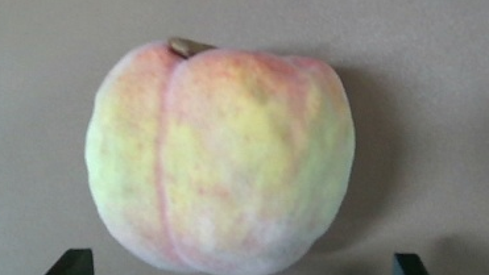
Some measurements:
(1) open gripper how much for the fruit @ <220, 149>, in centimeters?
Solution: approximately 7.4 cm
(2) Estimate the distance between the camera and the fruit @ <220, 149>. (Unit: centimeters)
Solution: approximately 12.5 cm
